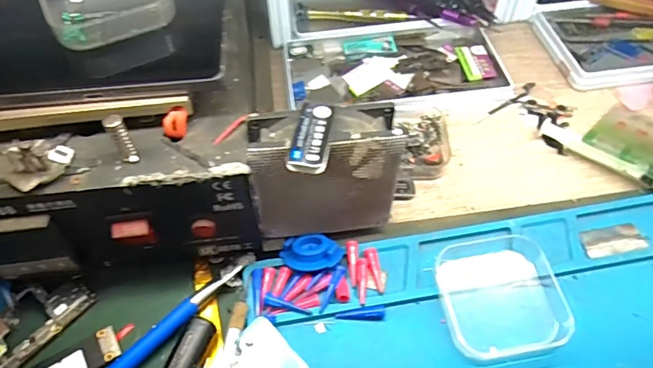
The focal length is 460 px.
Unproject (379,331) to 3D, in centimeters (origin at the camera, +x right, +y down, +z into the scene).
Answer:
(2.9, 8.2, 25.8)

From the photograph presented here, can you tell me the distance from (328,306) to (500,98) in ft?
0.732

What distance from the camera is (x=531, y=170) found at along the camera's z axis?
33.2 centimetres

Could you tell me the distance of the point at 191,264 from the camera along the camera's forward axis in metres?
0.280

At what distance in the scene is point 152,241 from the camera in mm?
254

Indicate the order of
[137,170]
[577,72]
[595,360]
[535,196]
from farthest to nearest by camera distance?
[577,72], [535,196], [595,360], [137,170]

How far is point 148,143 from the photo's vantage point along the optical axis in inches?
9.13

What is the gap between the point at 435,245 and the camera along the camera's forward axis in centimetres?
28.7

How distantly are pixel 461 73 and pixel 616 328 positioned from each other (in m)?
0.218

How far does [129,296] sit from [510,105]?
0.308m

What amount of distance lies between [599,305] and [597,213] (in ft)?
0.203

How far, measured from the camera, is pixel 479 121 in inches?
14.12

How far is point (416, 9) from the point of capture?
0.420 metres

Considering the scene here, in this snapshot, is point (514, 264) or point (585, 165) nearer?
point (514, 264)

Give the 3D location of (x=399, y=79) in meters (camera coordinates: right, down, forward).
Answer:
(0.060, -0.087, 0.383)

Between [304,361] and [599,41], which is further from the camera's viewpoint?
[599,41]

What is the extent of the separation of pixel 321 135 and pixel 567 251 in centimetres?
17.1

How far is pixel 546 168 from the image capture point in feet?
1.090

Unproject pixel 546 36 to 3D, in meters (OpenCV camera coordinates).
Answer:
(0.192, -0.129, 0.406)

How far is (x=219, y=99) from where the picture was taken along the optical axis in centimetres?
25.5

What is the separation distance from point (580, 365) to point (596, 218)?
9.7 cm

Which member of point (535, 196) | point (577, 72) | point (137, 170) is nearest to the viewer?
point (137, 170)

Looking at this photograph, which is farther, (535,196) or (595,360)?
(535,196)
